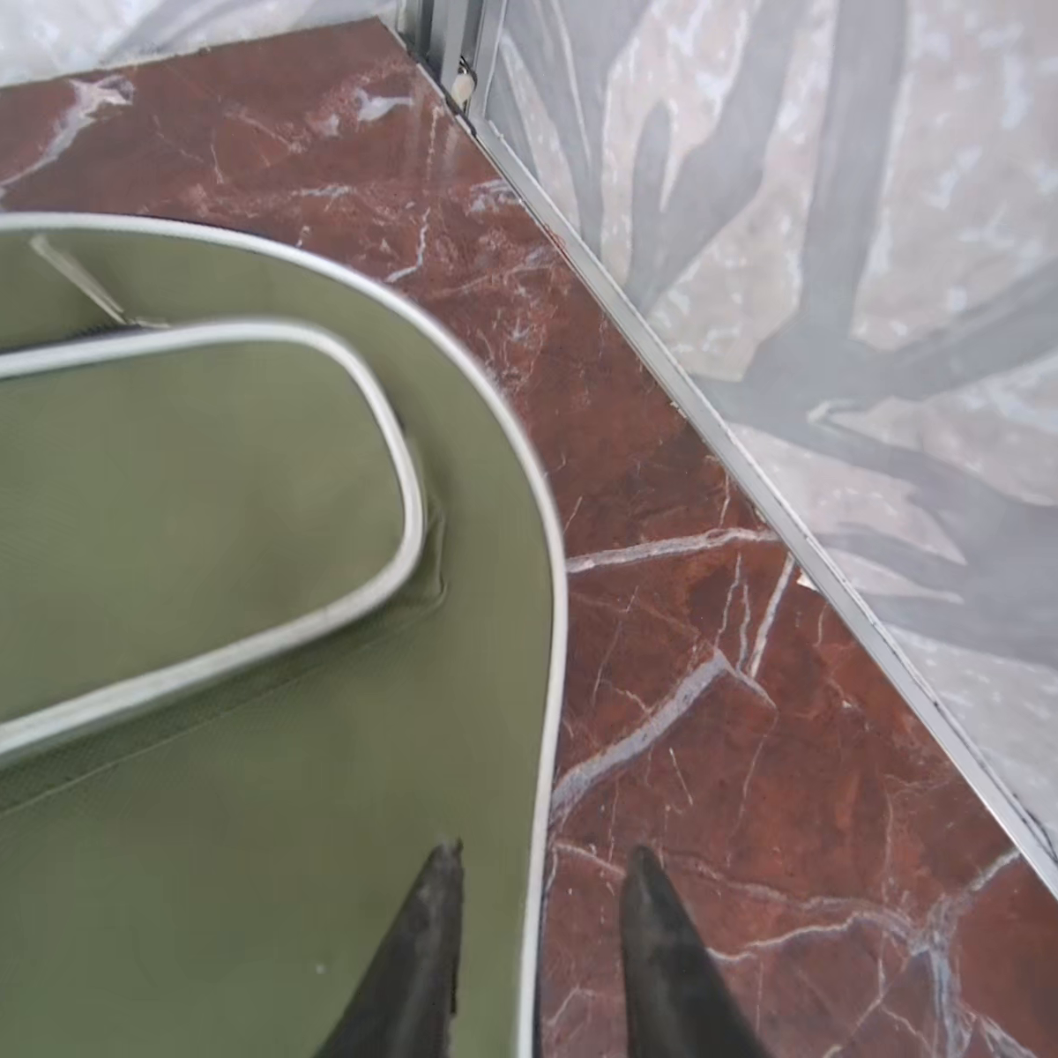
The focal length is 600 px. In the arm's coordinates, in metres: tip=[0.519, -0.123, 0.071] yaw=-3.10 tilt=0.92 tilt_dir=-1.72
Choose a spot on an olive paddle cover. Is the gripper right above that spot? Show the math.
Olive paddle cover: at (76, 595)
Where the gripper would land: (491, 858)
Offset right in the picture: about -0.096 m
Offset up in the picture: about 0.049 m
Picture right, in the arm's axes = (cos(yaw), sin(yaw)) = (cos(-3.10), sin(-3.10)) = (-0.999, -0.042)
Picture up, in the arm's axes = (-sin(yaw), cos(yaw)) = (0.042, -0.999)
Move = offset right * picture right + offset up * picture up = -0.096 * (-0.999, -0.042) + 0.049 * (0.042, -0.999) = (0.098, -0.045) m
New position = tip + move = (0.519, -0.123) + (0.098, -0.045) = (0.617, -0.168) m
Distance to move = sqrt(0.098^2 + (-0.045)^2) = 0.108 m
Lined up (within 0.02 m)? 0.108 >= 0.02, so no
